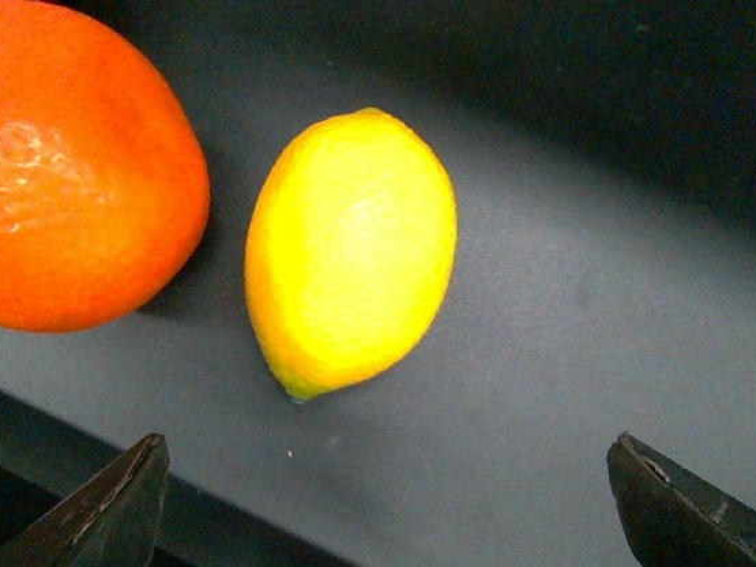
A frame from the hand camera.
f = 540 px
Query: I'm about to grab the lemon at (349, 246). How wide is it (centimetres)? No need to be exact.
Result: 6 cm
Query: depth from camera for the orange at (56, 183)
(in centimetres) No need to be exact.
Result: 12 cm
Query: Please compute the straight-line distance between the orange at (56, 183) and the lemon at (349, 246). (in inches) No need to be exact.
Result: 3 in
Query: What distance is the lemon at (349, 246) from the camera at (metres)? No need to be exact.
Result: 0.14 m
